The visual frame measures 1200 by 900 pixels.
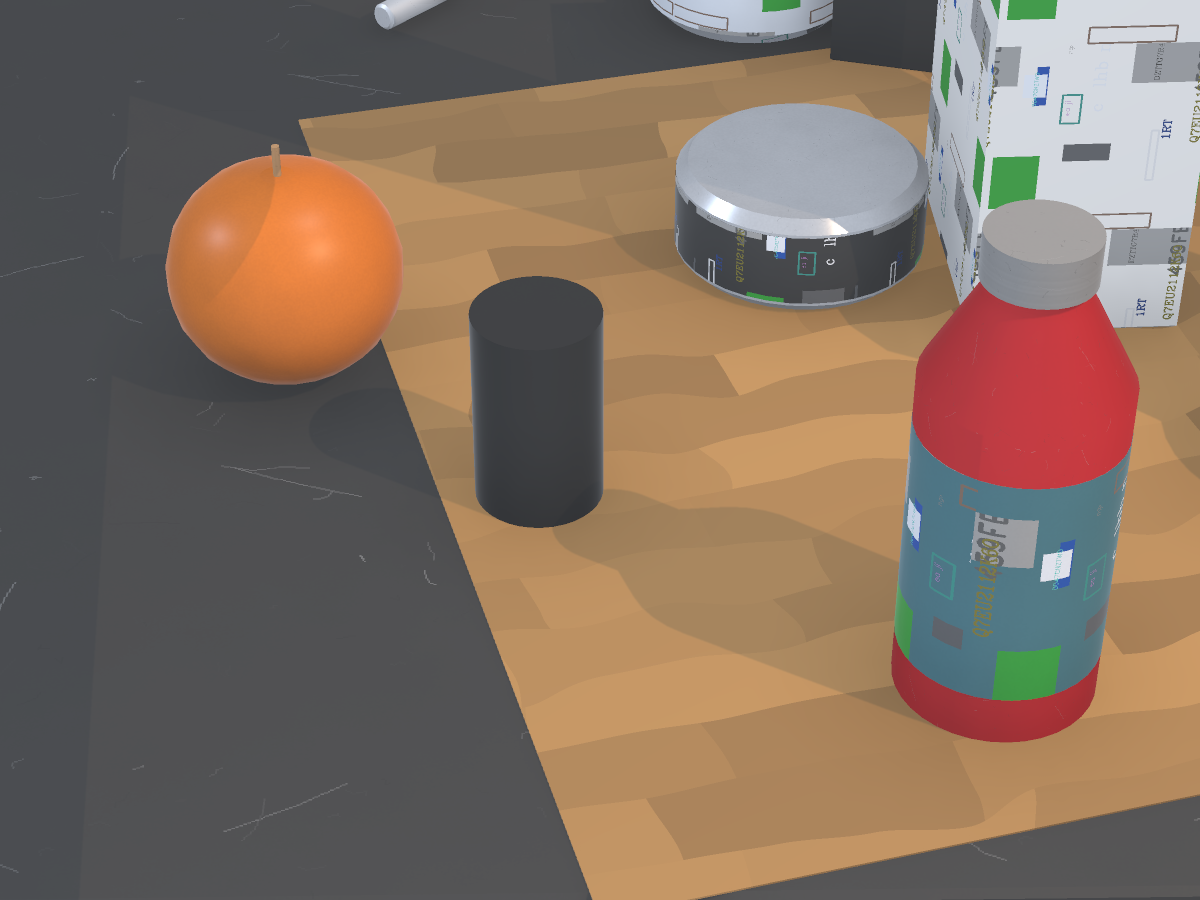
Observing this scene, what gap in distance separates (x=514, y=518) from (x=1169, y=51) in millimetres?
245

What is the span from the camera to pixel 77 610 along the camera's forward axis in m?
0.75

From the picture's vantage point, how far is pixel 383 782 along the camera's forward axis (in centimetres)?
68.9

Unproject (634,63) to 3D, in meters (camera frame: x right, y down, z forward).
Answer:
(0.013, -0.149, 1.009)

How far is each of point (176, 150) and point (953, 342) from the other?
397mm

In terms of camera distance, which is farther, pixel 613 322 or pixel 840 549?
pixel 613 322

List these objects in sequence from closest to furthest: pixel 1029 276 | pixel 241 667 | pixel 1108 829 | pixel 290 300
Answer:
pixel 1029 276 < pixel 1108 829 < pixel 241 667 < pixel 290 300

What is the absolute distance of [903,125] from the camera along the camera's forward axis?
96.9cm

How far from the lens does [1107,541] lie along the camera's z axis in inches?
26.48

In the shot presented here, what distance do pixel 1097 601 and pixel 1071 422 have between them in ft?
0.21

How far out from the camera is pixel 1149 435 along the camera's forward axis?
81.2 cm

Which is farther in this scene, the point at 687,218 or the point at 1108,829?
the point at 687,218

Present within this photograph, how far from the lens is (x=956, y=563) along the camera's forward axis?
67.1 cm

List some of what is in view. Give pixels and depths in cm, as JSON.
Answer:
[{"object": "bottle", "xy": [1015, 486], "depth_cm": 65.0}]

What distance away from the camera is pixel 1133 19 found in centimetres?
79.2

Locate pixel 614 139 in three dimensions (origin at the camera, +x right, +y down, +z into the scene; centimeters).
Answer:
(0.5, -11.4, 96.0)

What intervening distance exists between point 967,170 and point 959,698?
0.22m

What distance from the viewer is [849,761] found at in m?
0.69
